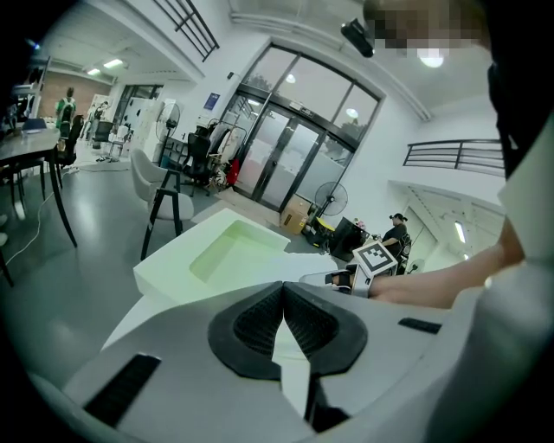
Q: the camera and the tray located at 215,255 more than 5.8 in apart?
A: yes
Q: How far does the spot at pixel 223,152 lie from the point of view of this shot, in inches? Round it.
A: 95 in
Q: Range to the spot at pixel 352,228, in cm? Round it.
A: 257 cm
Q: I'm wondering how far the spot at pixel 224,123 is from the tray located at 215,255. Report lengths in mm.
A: 3454 mm
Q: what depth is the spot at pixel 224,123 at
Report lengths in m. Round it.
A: 2.54 m
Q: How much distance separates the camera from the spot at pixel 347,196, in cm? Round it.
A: 302 cm
